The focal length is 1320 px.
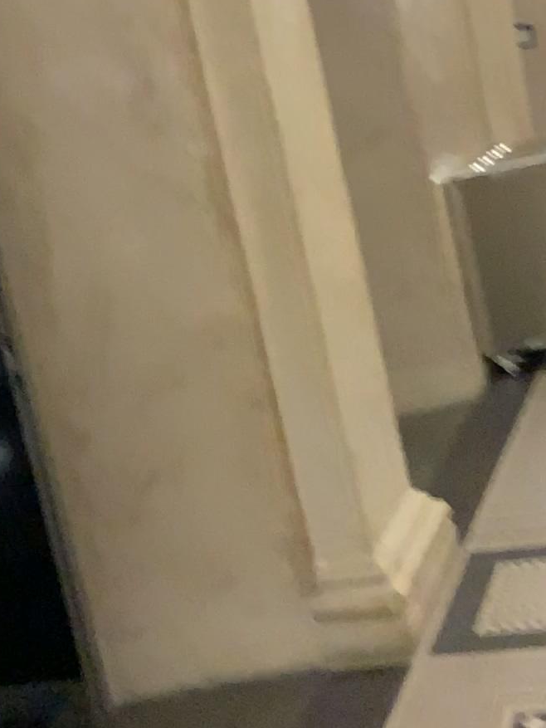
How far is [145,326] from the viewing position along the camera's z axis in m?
3.62

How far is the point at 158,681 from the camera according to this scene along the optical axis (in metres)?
3.84

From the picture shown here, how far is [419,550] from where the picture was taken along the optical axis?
3.95 meters

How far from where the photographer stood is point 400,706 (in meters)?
3.45

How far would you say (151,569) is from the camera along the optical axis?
3782 millimetres

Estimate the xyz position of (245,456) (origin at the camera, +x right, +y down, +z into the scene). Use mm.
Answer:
(-77, 256, 3696)

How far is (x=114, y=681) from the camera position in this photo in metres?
3.86

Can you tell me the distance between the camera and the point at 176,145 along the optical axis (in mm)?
3515

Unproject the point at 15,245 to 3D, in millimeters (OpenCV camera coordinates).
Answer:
(-701, -323, 3585)

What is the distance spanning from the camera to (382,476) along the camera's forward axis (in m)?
3.91

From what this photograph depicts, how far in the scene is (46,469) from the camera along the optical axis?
3.73m
